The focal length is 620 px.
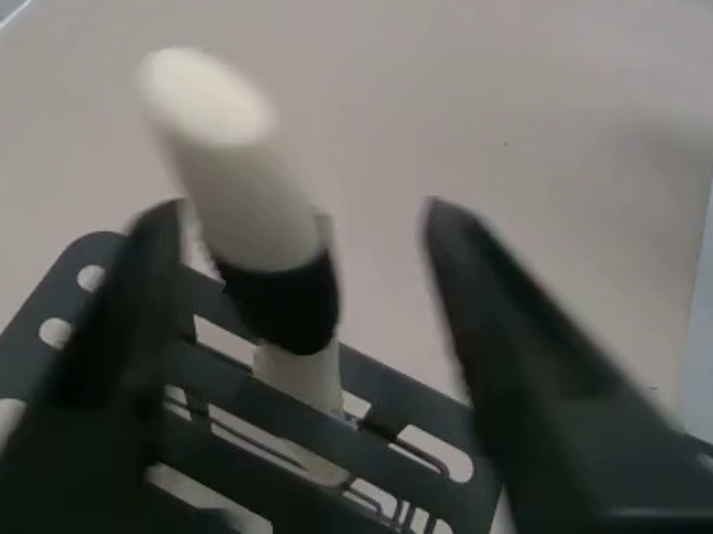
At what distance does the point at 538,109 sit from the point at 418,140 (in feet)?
0.363

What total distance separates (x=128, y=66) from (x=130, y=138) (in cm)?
9.4

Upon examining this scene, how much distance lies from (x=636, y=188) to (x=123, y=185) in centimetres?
39.6

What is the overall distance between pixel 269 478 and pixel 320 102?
16.68 inches

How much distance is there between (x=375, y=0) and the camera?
2.003 ft

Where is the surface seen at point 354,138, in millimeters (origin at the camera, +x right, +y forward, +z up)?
(-3, 504, 105)

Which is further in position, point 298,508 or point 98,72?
point 98,72

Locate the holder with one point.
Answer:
(0, 448)

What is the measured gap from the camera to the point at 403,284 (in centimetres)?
43.2

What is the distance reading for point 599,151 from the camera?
51.8 centimetres

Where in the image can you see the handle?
(234, 202)

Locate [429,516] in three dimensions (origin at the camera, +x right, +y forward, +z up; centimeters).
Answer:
(1.6, 14.9, -5.8)

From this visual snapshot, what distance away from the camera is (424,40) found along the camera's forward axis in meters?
0.579

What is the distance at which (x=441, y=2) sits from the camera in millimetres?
613

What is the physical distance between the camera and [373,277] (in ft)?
1.416

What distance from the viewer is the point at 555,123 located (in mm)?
531

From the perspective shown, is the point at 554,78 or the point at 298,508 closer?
the point at 298,508

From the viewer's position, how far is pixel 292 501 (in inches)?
5.77

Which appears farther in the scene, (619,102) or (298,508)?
(619,102)
